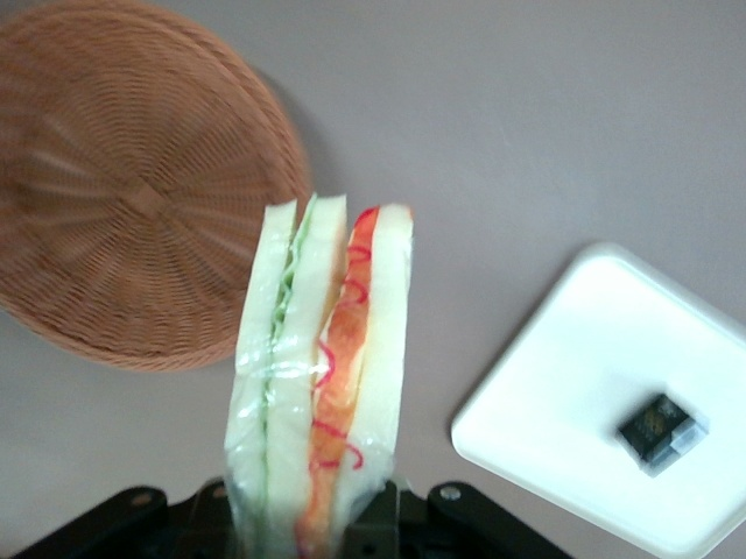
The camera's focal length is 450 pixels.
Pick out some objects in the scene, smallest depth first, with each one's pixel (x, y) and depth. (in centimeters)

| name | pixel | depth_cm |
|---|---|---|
| brown wicker basket | [141, 158] | 39.2 |
| white plastic tray | [613, 331] | 45.9 |
| small black box | [660, 432] | 46.6 |

